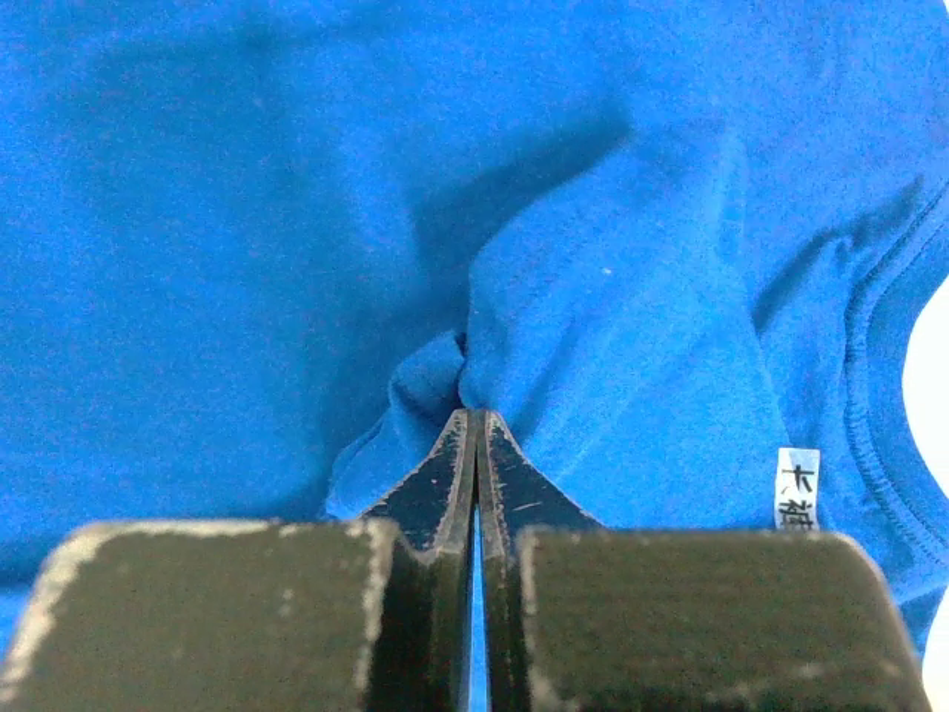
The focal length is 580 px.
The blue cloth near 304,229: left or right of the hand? Left.
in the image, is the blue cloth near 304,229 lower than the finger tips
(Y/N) N.
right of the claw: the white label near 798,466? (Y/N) Y.
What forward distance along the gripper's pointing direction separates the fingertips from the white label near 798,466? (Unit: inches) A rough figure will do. 1 in.
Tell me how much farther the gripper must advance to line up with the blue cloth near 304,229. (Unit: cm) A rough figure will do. 7 cm.
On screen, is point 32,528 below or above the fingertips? Below.
